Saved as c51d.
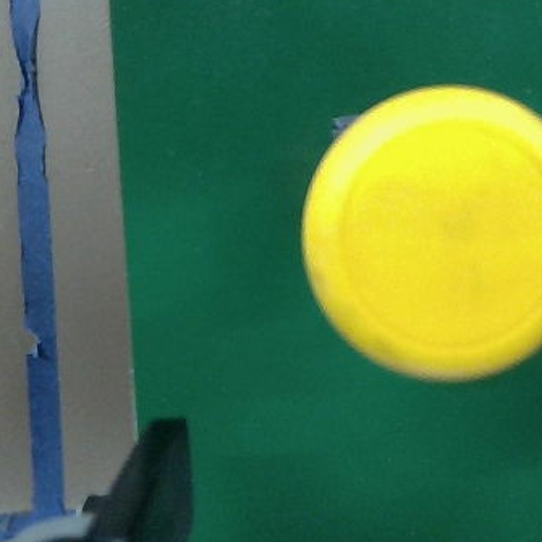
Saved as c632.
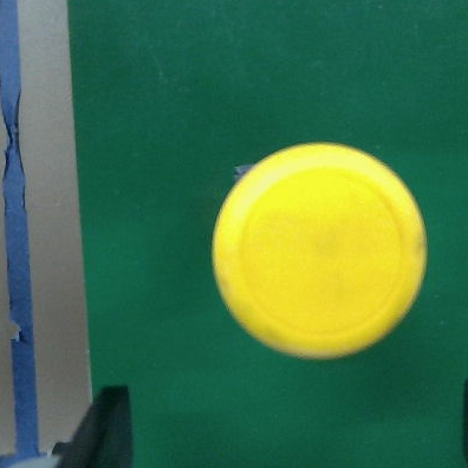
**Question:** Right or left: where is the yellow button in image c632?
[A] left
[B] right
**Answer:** [B]

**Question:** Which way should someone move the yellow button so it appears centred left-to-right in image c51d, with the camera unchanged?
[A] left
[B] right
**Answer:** [A]

